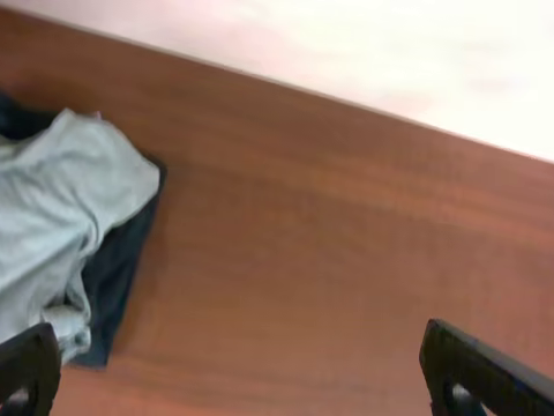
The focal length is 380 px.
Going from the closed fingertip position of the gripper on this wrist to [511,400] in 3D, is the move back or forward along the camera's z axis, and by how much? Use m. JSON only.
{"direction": "back", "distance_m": 0.027}

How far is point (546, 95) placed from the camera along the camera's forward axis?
0.49 meters

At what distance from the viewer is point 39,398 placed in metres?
0.08

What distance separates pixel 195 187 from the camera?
1.509 ft

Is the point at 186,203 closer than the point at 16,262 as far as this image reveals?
No

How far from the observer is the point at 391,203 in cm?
52.4

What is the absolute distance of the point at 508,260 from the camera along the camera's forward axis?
0.54 metres

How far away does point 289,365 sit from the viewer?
42.5 centimetres

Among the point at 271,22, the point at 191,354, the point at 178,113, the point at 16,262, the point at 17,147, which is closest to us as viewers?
the point at 16,262

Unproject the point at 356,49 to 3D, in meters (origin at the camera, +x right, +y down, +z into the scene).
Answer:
(0.095, -0.193, 0.465)

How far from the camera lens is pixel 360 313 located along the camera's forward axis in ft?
1.53

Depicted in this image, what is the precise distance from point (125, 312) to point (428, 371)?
0.37m

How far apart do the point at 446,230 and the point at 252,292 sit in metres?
0.28

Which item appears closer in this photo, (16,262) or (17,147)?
(16,262)

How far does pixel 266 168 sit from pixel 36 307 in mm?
303

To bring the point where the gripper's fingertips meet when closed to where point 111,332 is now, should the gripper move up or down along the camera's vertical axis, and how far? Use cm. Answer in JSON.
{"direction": "down", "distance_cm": 9.4}

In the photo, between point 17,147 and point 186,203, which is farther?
point 186,203

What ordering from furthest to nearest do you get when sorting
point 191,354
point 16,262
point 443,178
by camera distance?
point 443,178, point 191,354, point 16,262

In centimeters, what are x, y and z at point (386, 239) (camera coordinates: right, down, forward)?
(14.2, 4.2, 50.5)

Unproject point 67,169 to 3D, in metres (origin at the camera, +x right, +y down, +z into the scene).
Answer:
(-0.196, -0.036, 0.334)

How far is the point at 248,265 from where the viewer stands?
44.8 cm

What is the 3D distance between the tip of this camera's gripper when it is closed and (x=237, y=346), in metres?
0.34

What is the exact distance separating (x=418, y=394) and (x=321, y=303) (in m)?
0.15

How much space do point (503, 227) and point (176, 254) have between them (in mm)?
459

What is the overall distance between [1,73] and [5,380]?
0.52m

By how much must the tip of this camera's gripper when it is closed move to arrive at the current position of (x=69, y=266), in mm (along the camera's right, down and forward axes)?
(-181, 20, 233)

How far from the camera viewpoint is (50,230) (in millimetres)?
322
